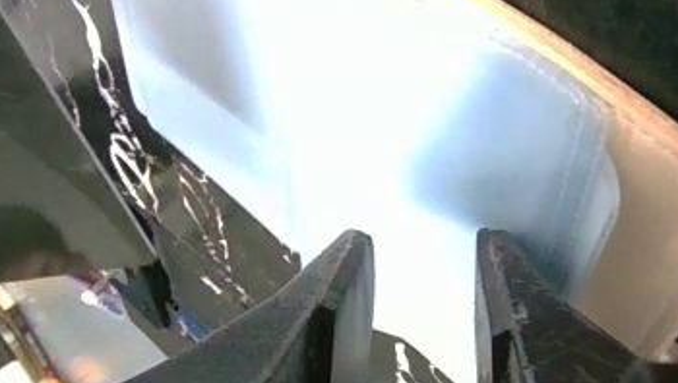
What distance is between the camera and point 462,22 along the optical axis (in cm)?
12.4

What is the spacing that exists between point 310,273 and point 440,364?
81 millimetres

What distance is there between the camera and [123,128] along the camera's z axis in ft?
0.945

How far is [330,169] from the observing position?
17.7 centimetres

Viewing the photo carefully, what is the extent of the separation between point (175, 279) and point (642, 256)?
25.0 cm

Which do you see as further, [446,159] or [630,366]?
[446,159]

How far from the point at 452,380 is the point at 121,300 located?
0.908 feet

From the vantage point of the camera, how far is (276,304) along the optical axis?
0.359ft

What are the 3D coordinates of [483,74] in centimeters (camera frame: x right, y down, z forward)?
(2.2, -1.8, 12.6)

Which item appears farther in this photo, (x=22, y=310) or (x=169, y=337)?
(x=22, y=310)

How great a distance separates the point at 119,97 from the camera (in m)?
0.276

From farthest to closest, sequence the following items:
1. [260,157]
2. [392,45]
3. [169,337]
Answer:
[169,337], [260,157], [392,45]

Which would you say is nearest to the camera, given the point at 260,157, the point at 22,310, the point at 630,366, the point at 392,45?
the point at 630,366

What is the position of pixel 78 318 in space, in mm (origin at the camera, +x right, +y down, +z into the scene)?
(-166, 82, 580)

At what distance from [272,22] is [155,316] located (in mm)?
252

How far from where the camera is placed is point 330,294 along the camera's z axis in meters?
0.118

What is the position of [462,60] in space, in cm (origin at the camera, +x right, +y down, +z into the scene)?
(1.9, -2.0, 12.8)

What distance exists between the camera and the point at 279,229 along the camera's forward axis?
0.213 meters

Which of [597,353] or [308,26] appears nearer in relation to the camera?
[597,353]

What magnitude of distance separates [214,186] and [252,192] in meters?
0.046

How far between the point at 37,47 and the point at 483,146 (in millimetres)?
219

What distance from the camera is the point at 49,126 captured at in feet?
0.472

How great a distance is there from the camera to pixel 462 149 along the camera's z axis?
140 millimetres
